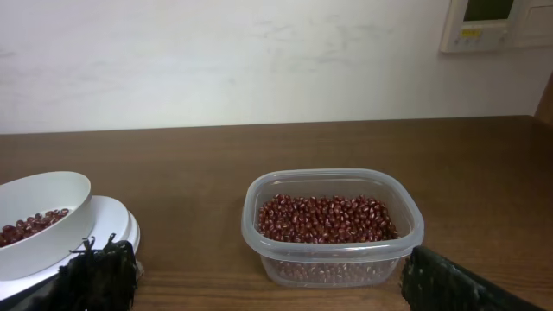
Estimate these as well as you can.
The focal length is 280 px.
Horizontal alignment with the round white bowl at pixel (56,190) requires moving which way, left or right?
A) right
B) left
B
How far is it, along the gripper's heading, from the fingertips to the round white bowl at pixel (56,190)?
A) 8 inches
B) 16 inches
A
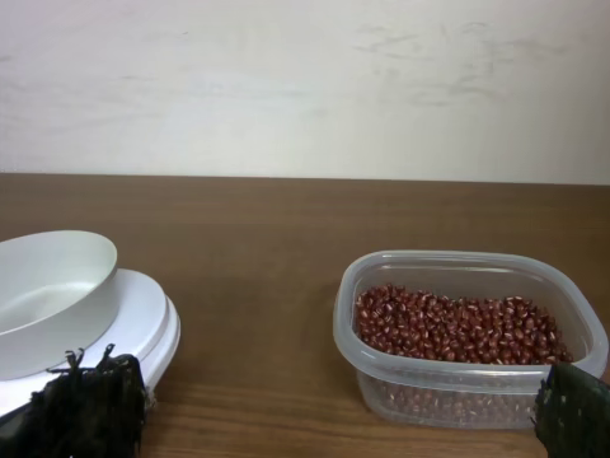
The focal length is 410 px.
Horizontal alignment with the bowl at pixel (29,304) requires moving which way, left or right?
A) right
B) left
B
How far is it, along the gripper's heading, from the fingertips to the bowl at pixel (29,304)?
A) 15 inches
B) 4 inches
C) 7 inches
C
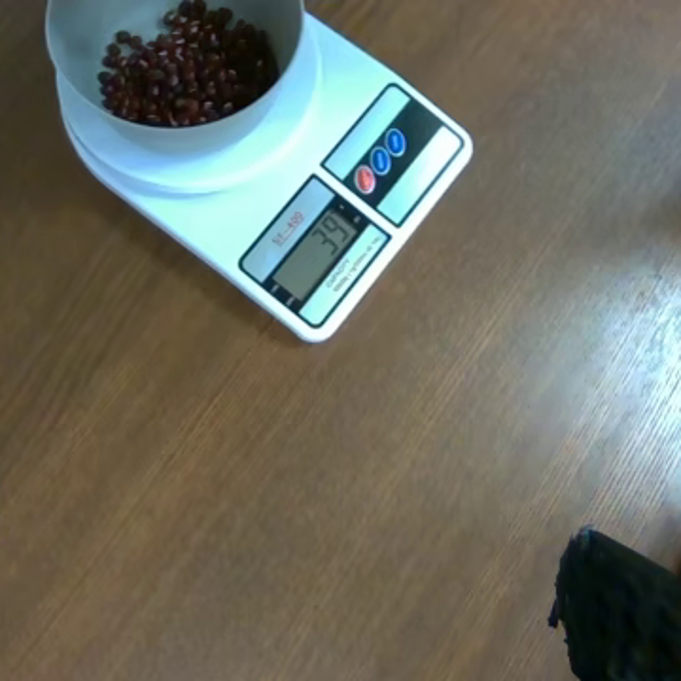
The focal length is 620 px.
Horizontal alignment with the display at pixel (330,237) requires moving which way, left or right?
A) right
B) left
A
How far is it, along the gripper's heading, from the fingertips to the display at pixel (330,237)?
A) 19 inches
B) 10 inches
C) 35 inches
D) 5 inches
B
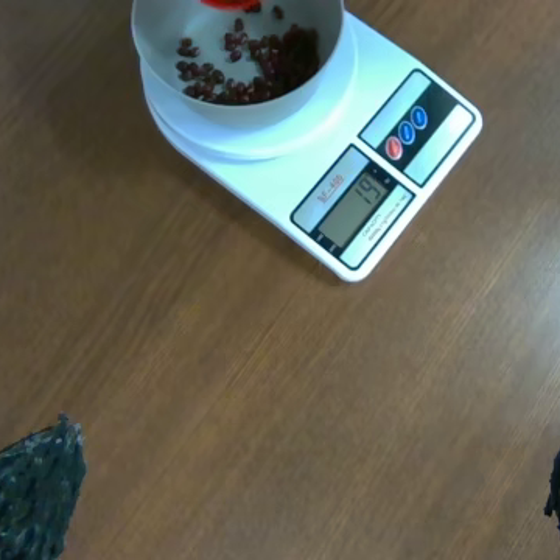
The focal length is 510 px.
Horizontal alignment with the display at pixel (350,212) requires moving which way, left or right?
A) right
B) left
A
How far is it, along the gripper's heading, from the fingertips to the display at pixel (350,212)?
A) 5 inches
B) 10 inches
B
